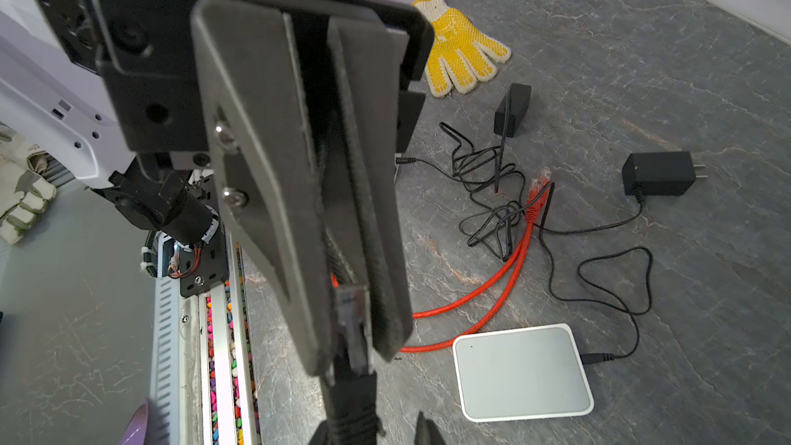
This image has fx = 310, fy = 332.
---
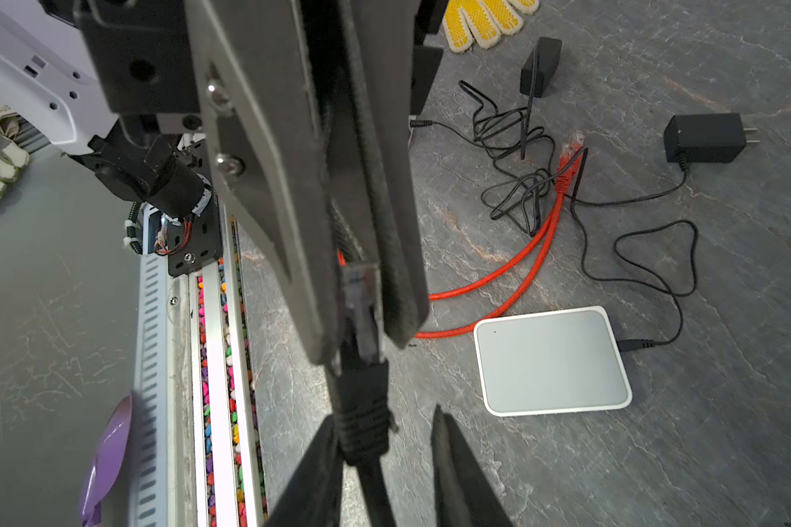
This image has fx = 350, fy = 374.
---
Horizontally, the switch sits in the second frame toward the right.
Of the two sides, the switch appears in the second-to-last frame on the right.
